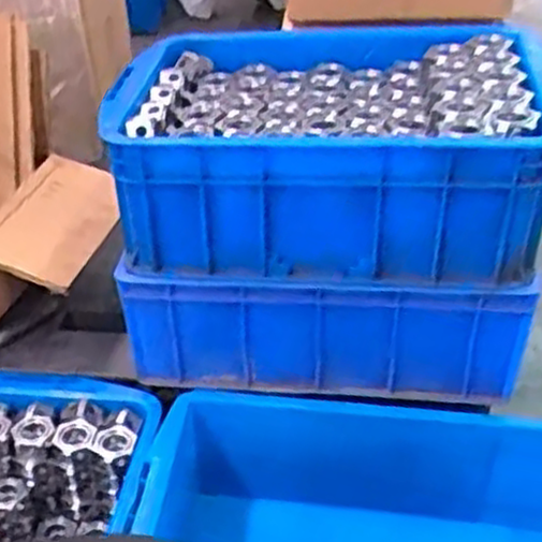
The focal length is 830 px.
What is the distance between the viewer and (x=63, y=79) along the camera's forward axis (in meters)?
1.365

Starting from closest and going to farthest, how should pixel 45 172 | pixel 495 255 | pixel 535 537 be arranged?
pixel 495 255 → pixel 535 537 → pixel 45 172

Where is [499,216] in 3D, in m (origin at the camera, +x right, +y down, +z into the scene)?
(0.201, -0.047, 0.764)

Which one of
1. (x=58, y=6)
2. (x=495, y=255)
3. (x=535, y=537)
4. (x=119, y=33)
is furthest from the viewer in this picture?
(x=119, y=33)

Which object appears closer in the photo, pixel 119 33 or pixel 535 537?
pixel 535 537

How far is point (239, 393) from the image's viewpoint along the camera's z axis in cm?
88.0

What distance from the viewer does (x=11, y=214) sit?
0.971 metres

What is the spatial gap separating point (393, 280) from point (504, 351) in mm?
140

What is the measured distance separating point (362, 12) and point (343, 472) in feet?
1.950

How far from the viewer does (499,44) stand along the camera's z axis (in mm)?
913

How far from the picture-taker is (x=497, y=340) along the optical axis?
2.724ft

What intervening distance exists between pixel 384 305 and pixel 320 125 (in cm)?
19.5

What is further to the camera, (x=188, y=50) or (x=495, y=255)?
(x=188, y=50)

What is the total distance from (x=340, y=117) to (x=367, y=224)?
0.436 feet

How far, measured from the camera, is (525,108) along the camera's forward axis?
2.530ft

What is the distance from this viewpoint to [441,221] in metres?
0.783

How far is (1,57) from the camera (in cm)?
111.3

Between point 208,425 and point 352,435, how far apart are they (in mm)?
157

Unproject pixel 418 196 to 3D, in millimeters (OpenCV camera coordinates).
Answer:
(130, -65, 766)

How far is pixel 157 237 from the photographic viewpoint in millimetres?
834

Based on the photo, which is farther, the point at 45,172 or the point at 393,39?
the point at 45,172

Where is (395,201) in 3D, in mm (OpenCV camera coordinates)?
(112, -62, 775)

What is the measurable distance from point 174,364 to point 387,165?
0.344 m
